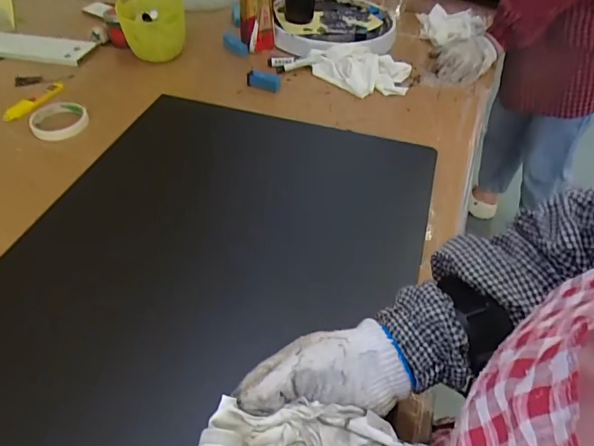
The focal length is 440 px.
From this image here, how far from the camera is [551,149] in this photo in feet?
5.010

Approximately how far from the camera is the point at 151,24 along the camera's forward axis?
2.766 ft

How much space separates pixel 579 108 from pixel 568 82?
0.110 metres

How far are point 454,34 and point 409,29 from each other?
0.114m

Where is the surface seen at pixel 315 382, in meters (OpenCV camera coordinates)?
(0.014, 0.118, 0.324)

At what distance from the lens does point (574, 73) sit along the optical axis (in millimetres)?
1214

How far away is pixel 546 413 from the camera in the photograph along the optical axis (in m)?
0.142

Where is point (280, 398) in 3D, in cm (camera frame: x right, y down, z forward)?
(-1.2, 13.0, 32.3)

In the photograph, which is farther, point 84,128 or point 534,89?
point 534,89

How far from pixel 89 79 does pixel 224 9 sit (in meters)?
0.433

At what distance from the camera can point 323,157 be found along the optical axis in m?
0.789

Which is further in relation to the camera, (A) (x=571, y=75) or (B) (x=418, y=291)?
(A) (x=571, y=75)

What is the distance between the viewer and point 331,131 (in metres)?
0.758

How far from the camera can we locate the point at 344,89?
2.951 ft

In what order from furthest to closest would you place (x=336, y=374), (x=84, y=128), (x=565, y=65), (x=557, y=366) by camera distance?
(x=565, y=65)
(x=84, y=128)
(x=336, y=374)
(x=557, y=366)

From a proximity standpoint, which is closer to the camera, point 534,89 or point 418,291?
point 418,291

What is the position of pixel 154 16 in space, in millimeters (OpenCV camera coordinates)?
(-269, -391, 825)

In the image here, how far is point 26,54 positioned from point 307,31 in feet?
2.006

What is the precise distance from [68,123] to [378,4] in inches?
32.62

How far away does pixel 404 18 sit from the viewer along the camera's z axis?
1108mm

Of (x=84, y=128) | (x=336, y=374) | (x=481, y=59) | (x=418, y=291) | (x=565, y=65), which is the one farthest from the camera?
(x=565, y=65)

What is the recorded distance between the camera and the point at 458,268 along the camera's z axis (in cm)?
35.6

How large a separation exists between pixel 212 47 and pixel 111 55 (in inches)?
9.42
